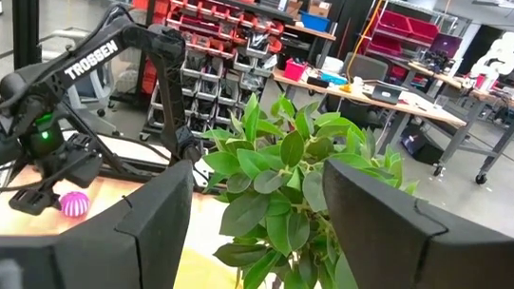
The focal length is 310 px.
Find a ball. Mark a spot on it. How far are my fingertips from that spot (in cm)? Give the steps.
Where the fingertips would meet: at (257, 172), depth ≈ 10.9 cm
Ball: at (75, 202), depth ≈ 62.0 cm
Ahead = object depth − fingertip depth = 62.0 − 10.9 = 51.1 cm
Right of the fingertips ≈ -31.8 cm
Down from the fingertips ≈ 14.9 cm
Straight-line distance = √(ahead² + right² + down²) = √(51.1² + (-31.8)² + 14.9²) = 62.0 cm
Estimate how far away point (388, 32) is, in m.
4.67
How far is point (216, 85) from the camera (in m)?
2.37
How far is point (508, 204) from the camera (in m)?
3.00
